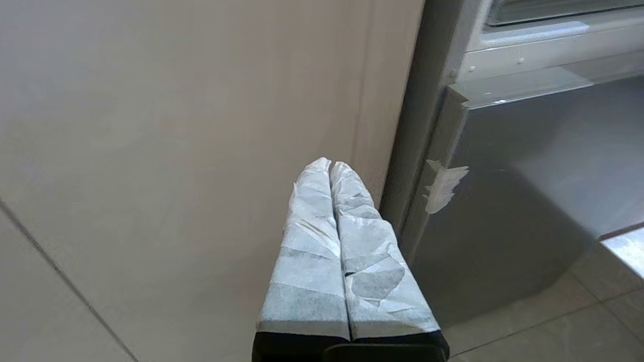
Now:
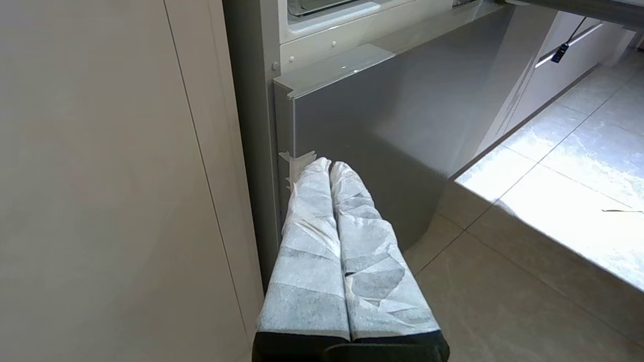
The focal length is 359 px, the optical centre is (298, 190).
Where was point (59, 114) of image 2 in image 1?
[257, 79]
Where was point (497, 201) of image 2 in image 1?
out of view
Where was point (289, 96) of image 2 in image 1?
[463, 105]
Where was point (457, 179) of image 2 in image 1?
[604, 242]
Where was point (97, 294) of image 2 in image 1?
[229, 242]
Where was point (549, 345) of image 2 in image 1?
out of view
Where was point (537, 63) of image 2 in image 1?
out of view
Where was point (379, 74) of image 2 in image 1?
[566, 102]
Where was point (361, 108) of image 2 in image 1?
[531, 134]
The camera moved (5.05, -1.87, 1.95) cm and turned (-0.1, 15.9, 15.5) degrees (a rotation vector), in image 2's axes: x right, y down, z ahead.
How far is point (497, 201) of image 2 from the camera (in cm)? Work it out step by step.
Match in image 1: out of view, so can't triangulate
Depth by eye ≈ 141.6 cm
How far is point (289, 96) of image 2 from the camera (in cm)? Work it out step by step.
Match in image 1: (463, 105)
Lens distortion: small
Without the rotation = (463, 105) rotated by (0.1, -15.9, -15.5) degrees = (329, 85)
Shift in x = 329 - 289 = 40 px
Pixels from centre = 329 - 298 = 31 px
Depth = (focal length * move right - pixels from centre * move ahead) / shift = (359 * 5.05 - 31 * 1.95) / 40 = (1812.95 - 60.45) / 40 = 1752.5 / 40 = 43.8 cm
